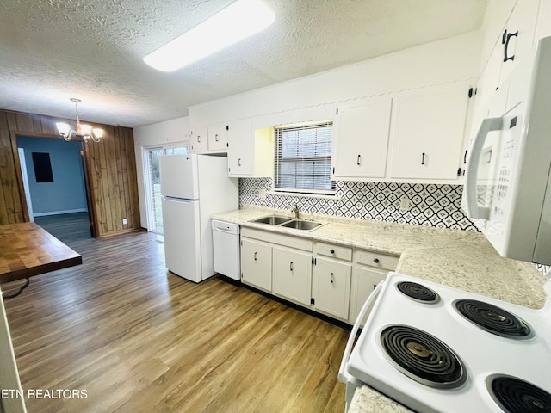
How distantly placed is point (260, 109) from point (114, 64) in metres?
1.49

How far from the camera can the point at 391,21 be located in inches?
60.2

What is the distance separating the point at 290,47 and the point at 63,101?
11.6 ft

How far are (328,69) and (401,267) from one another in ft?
6.38

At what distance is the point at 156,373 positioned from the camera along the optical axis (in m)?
1.66

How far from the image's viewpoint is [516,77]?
1.87 feet

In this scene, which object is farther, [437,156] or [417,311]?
[437,156]

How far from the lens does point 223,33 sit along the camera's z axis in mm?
1581

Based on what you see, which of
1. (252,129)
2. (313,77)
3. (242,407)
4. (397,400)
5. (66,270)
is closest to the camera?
(397,400)

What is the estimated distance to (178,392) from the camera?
1.52 metres

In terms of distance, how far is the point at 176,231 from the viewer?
3105mm

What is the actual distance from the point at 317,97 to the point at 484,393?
2412 mm

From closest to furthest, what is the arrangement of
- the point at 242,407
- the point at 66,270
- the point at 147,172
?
the point at 242,407
the point at 66,270
the point at 147,172

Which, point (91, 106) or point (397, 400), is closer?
point (397, 400)

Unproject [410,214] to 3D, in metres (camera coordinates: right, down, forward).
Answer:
(1.31, 0.08, 2.17)

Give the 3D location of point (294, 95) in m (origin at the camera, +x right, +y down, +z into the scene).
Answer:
(0.22, -1.23, 2.49)

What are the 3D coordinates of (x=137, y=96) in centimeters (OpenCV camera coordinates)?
(-186, -148, 302)

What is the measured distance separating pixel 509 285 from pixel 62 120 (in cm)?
651

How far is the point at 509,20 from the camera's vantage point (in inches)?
39.3

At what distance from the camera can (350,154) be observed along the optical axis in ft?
7.05

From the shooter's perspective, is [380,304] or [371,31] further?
[371,31]

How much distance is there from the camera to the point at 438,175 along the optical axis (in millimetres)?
1789

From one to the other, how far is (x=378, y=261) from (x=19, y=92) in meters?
4.64
